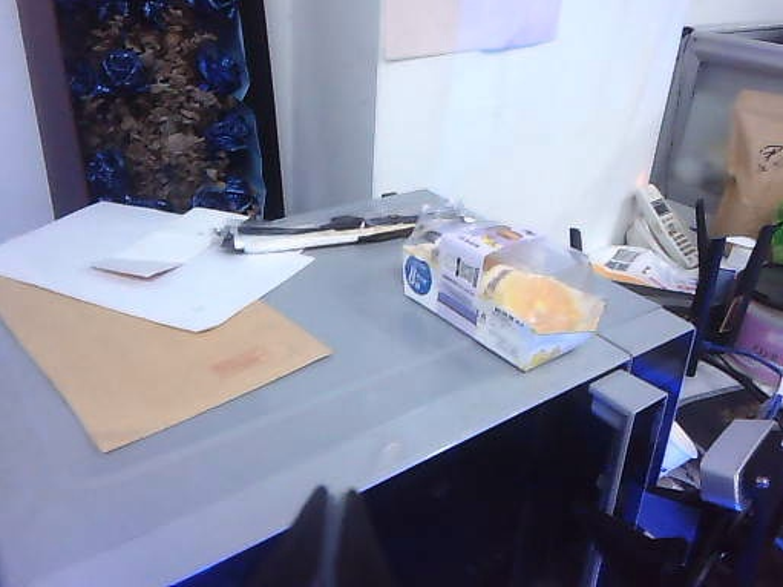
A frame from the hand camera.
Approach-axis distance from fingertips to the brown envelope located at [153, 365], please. Approx. 255 mm.
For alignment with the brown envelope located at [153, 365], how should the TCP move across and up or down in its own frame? It's 142 mm to the left and 197 mm down in the gripper's frame.
